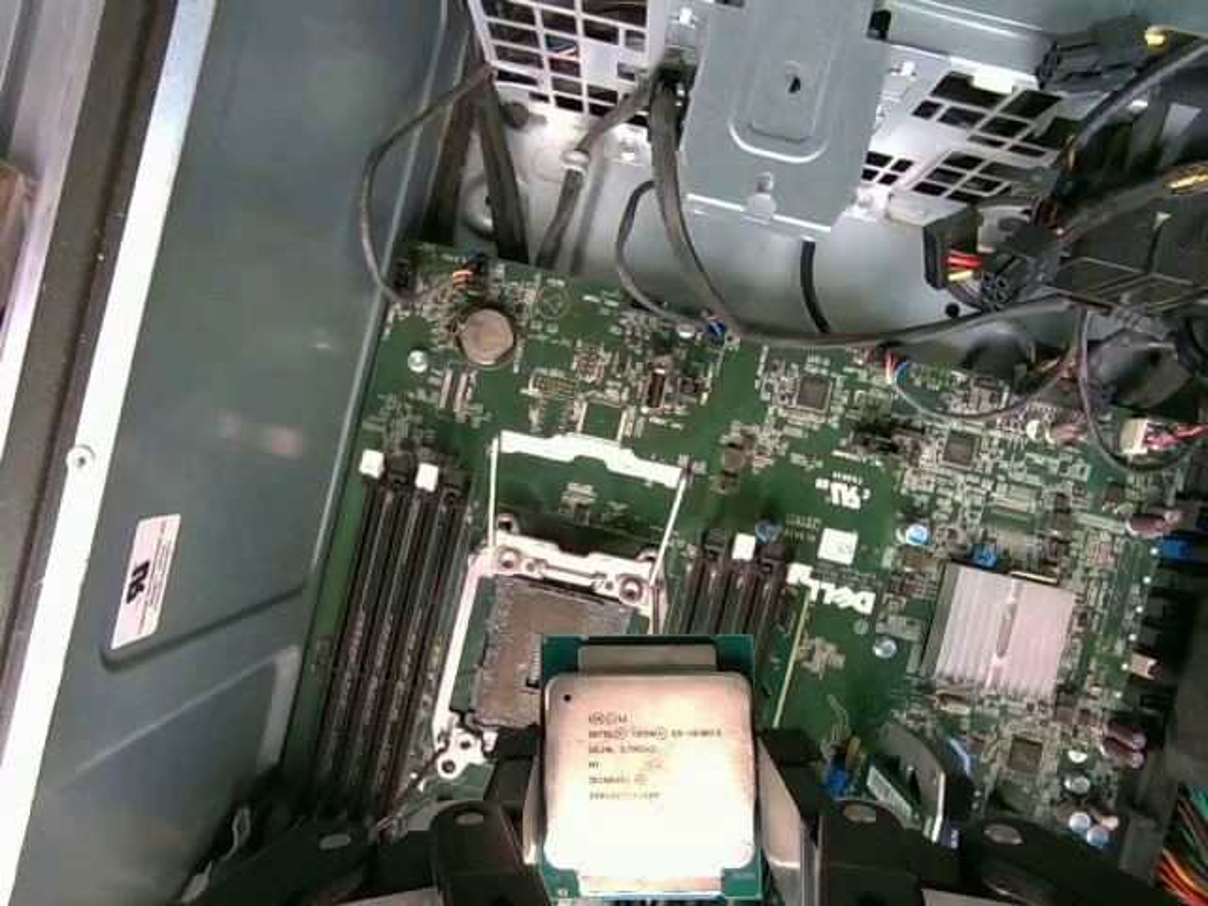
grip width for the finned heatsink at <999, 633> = 4.6 cm.
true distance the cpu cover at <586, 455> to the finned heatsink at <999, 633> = 16.3 cm.
